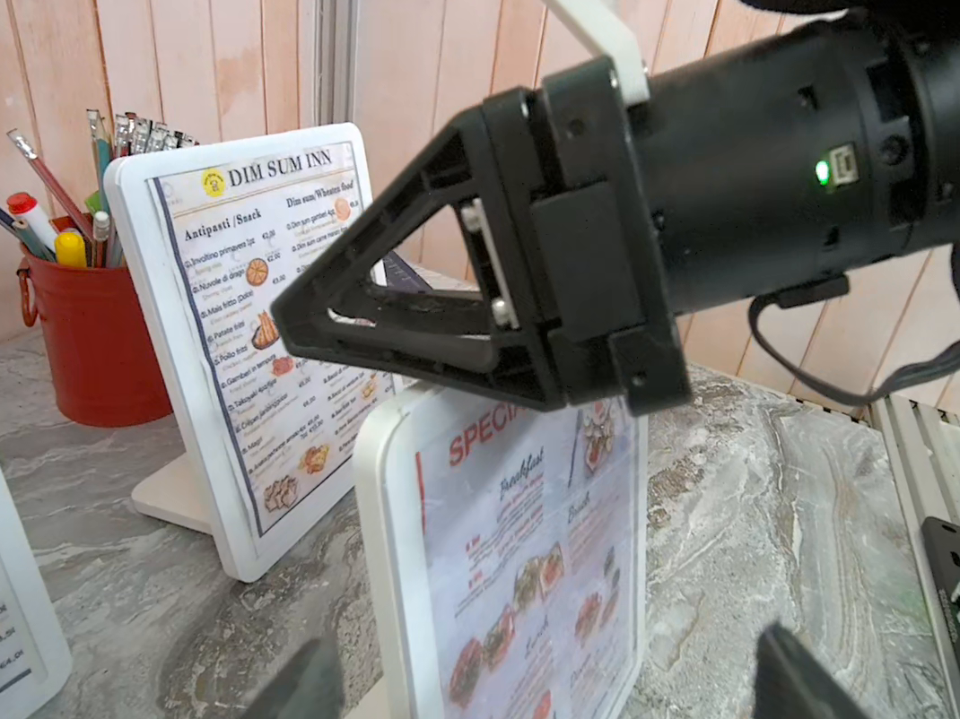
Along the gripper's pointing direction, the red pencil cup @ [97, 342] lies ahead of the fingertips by 28.1cm.
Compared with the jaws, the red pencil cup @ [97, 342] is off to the left.
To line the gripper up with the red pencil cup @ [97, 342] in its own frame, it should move 29.2cm to the left and 10.4cm down.
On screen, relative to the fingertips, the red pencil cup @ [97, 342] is higher.
